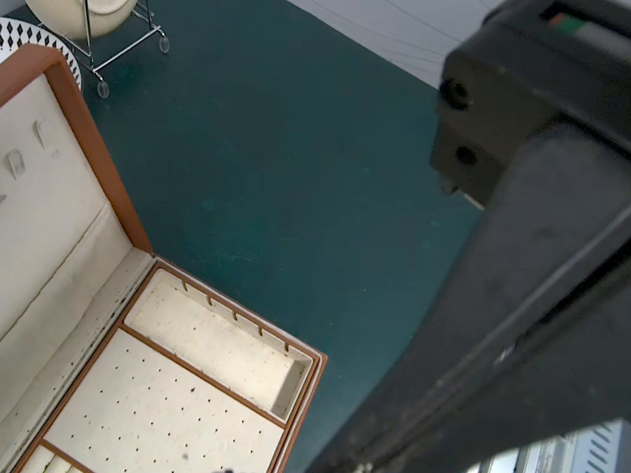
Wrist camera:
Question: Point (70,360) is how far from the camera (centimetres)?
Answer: 26.5 cm

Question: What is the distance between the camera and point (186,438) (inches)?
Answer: 10.5 in

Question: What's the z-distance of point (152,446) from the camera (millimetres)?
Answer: 256 mm

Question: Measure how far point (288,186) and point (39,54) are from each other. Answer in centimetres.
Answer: 31.2 cm

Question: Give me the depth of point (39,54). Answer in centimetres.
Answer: 19.5 cm

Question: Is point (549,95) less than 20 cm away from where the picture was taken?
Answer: yes

